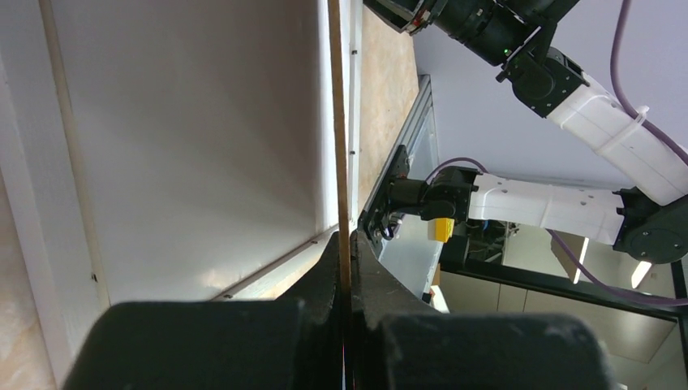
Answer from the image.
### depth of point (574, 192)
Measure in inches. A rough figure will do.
about 19 inches

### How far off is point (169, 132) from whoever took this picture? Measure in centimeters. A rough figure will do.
about 24 centimeters

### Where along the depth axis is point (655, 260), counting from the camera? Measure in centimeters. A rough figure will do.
about 45 centimeters

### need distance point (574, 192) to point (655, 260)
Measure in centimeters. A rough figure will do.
about 12 centimeters

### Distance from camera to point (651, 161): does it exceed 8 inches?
yes

